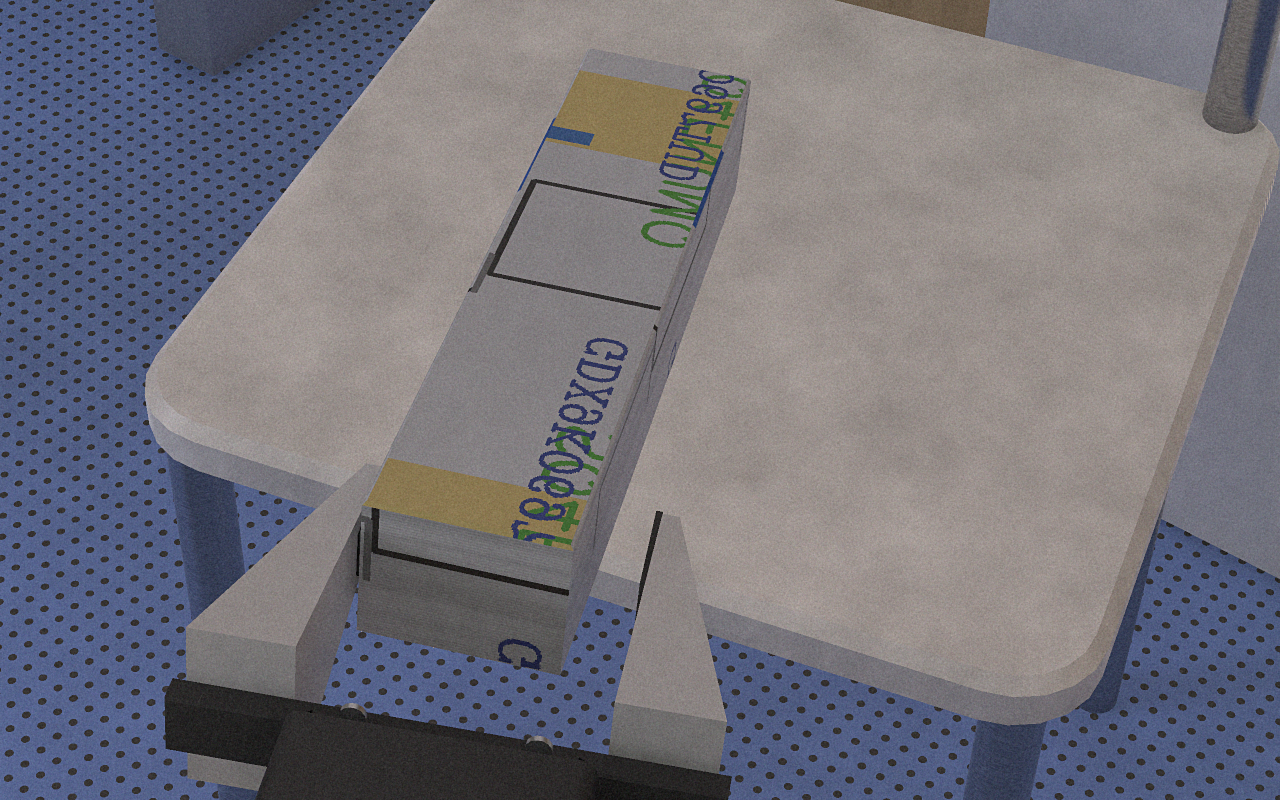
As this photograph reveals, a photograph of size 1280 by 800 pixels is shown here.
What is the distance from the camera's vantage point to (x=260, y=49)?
2.06m

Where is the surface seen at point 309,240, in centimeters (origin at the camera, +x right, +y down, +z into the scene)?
(-15.5, -7.5, 120.0)

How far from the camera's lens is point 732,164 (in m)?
0.64

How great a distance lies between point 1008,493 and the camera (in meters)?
1.09

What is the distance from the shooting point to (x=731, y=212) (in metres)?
1.22

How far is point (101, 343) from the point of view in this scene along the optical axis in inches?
71.42

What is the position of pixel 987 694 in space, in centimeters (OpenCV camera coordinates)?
(13.9, 11.8, 102.4)

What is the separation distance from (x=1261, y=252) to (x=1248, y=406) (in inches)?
4.74

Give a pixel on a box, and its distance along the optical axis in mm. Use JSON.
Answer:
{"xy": [553, 369], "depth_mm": 537}

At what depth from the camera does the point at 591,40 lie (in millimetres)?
1317

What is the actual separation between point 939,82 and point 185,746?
89.1 cm

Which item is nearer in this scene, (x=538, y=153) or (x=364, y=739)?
(x=364, y=739)

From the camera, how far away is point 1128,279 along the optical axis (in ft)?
3.92

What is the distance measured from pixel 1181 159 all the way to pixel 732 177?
25.99 inches

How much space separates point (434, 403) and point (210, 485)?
25.31 inches

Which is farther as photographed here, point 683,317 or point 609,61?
point 609,61

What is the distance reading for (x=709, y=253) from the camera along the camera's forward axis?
630mm

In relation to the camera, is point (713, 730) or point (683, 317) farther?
point (683, 317)
